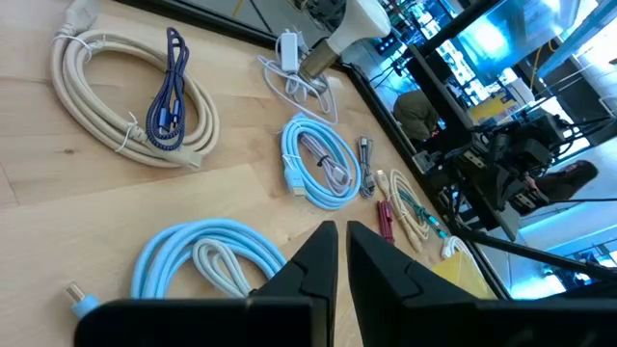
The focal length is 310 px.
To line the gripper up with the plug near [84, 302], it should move 131 mm to the left and 64 mm down.
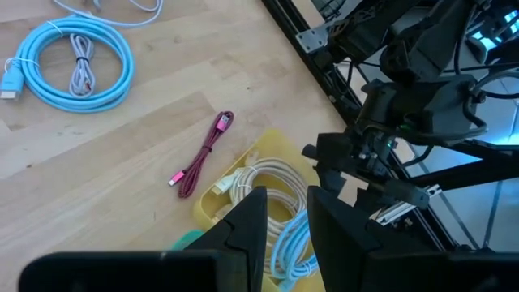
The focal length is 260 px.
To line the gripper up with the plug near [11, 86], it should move 308 mm to the left and 19 mm up.
